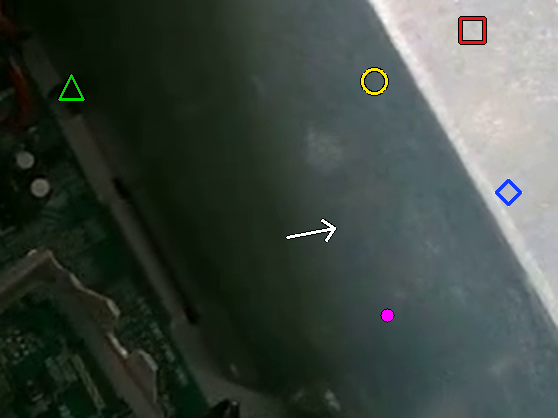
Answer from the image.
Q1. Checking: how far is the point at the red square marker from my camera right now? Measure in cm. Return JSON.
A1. {"answer_cm": 7.7}

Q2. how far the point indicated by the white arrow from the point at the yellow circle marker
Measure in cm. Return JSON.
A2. {"answer_cm": 3.2}

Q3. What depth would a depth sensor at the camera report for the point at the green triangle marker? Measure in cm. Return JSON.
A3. {"answer_cm": 21.2}

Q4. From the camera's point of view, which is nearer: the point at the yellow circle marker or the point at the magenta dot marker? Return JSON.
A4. {"answer": "point at the yellow circle marker"}

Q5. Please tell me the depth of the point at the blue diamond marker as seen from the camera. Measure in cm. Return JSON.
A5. {"answer_cm": 7.7}

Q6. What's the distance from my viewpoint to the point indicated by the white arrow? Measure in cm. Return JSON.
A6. {"answer_cm": 10.9}

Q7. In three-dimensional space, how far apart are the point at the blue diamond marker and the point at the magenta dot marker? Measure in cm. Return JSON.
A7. {"answer_cm": 3.6}

